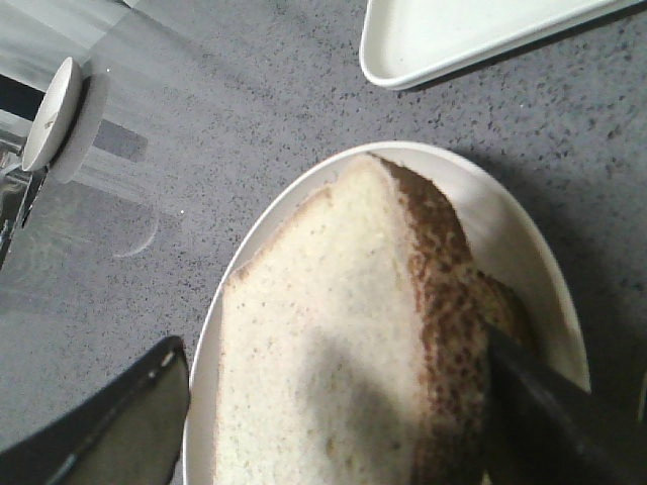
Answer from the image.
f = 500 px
Q: How much distance separates the camera from the point at (365, 412)? Answer in a sentence.
A: It's roughly 0.102 metres from the lens.
Q: Estimate depth: the point at (403, 291). Tell me briefly.
A: Somewhere near 0.097 metres.
Q: am i right that the point at (601, 29) is further from camera than the point at (79, 326)
True or false?
A: false
Q: Need depth of the point at (417, 33) from the camera. Tell me briefly.
A: Approximately 0.257 metres.
Q: Compute the depth of the point at (552, 157) in camera coordinates. Tell me briefly.
A: Roughly 0.180 metres from the viewpoint.
Q: How far is the point at (114, 468) from where the picture was taken? Tell me briefly.
A: Looks like 0.080 metres.
Q: Checking: how far is the point at (417, 33) from the point at (403, 291)? Tell me briefly.
A: 0.199 metres
